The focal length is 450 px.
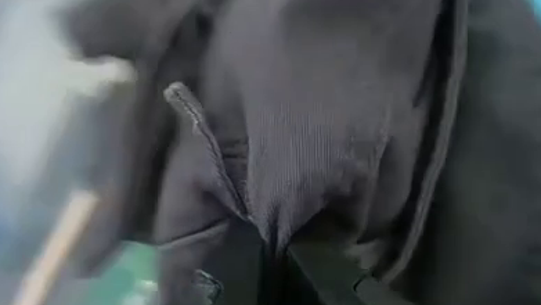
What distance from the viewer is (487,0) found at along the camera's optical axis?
16.2 cm

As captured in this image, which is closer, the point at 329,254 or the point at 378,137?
the point at 329,254

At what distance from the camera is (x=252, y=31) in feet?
0.413

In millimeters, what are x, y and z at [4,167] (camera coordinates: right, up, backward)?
(-157, -9, -251)

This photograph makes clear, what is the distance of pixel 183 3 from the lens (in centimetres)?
14.8

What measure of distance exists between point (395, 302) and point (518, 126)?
0.117 metres

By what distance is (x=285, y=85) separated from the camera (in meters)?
0.119

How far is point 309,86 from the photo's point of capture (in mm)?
120

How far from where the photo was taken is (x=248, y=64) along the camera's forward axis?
125 mm

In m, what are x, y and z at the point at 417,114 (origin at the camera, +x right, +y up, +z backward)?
(0.044, 0.011, -0.139)

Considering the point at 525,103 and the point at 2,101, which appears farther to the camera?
the point at 2,101

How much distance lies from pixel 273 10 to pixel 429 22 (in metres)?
0.052

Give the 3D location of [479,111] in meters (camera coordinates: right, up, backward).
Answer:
(0.070, 0.014, -0.157)

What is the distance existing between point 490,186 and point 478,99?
0.097 feet

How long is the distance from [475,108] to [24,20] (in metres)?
0.215

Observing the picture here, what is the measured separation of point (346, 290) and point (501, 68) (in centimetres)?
12.3

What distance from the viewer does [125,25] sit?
0.155m

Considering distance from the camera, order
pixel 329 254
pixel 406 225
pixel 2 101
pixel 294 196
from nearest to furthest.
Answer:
pixel 329 254, pixel 294 196, pixel 406 225, pixel 2 101

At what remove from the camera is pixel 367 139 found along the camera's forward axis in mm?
121

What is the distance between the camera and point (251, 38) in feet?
0.413

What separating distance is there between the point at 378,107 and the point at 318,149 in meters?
0.025

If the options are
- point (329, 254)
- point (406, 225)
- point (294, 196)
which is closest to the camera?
point (329, 254)

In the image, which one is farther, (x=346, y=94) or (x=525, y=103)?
(x=525, y=103)
